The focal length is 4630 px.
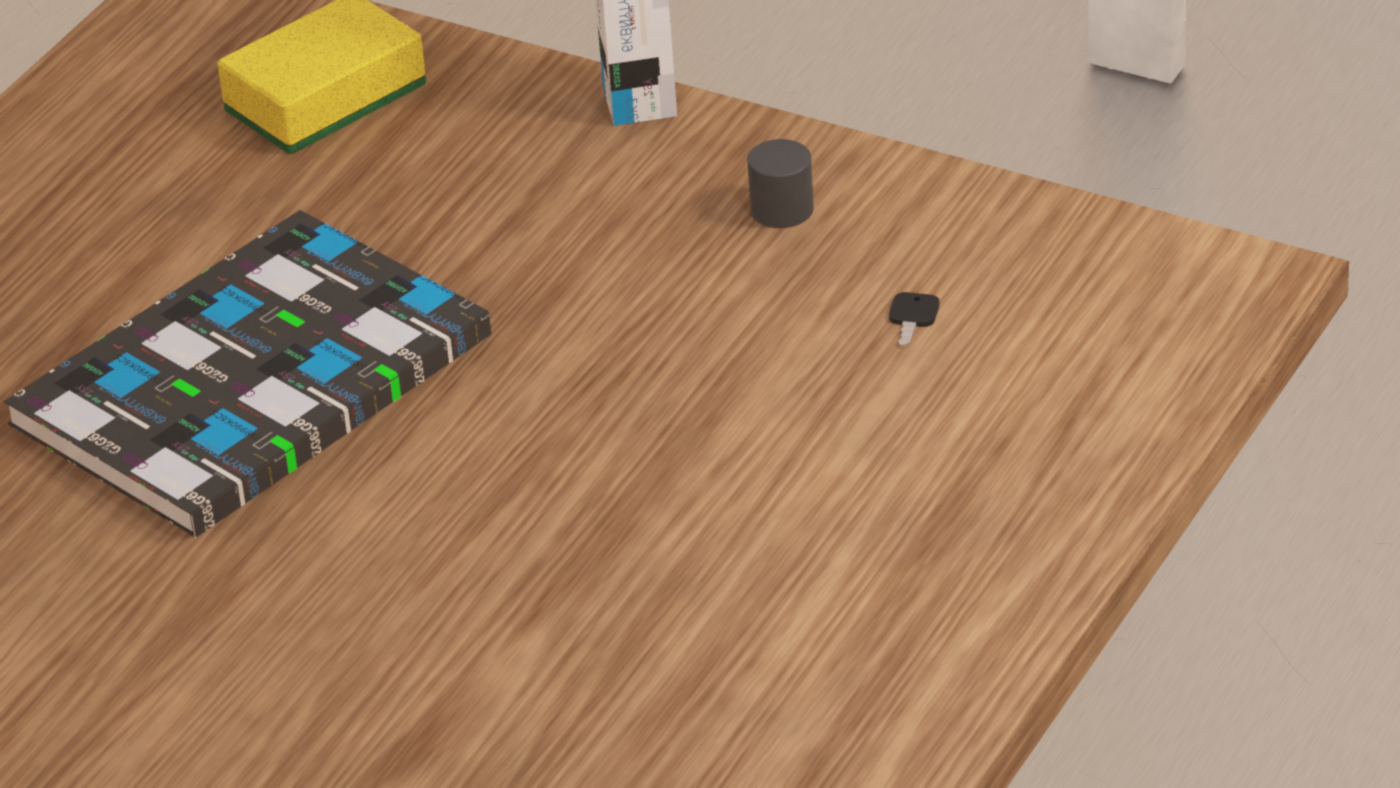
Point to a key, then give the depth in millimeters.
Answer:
(913, 313), 2736 millimeters

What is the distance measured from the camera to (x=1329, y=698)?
362.6cm

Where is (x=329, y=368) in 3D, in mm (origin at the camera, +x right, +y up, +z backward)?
(-216, 15, -2705)

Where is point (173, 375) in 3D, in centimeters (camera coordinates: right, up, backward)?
(-30.8, 1.1, -270.8)

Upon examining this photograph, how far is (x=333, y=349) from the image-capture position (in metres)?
2.72

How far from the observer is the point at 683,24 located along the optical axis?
4412 mm

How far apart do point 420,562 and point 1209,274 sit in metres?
0.52

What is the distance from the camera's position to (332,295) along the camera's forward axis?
2.76 meters

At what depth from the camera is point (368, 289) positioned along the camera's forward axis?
9.062ft

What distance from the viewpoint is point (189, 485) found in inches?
103.46

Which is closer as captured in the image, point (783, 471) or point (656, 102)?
point (783, 471)

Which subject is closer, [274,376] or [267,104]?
[274,376]

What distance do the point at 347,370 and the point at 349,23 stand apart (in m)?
0.33

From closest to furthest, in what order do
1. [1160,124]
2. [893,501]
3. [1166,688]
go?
1. [893,501]
2. [1166,688]
3. [1160,124]

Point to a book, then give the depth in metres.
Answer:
(247, 371), 2.707 metres

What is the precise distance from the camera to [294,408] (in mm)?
2677

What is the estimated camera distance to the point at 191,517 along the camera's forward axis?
8.563ft

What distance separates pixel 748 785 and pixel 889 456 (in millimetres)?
279

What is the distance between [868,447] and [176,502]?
0.39m
